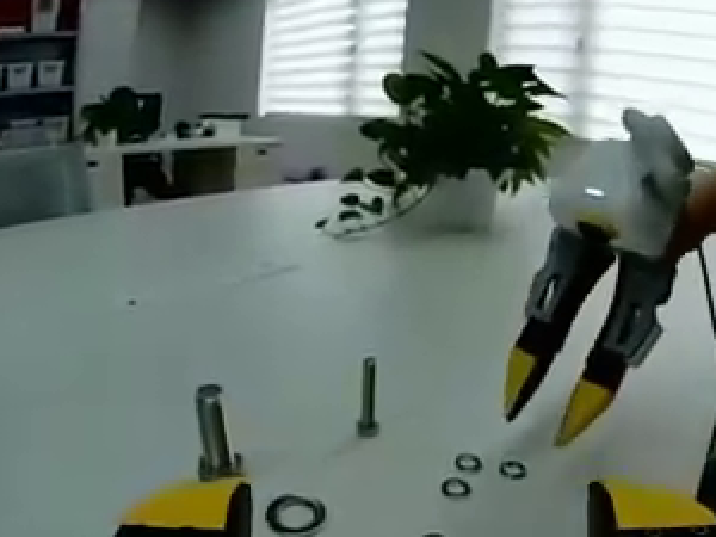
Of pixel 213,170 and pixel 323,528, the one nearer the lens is pixel 323,528.
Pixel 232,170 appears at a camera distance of 316.4cm.
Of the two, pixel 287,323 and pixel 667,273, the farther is pixel 287,323.
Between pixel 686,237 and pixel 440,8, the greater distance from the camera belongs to pixel 440,8.
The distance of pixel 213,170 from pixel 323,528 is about 318.3cm.
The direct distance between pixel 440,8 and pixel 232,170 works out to 167.0cm.
